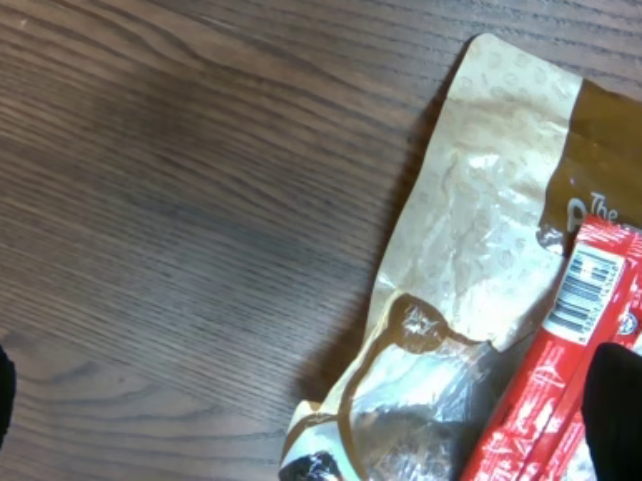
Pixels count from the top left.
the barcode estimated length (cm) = 3.2
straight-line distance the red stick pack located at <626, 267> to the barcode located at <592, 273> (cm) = 1.0
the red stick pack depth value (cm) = 17.5
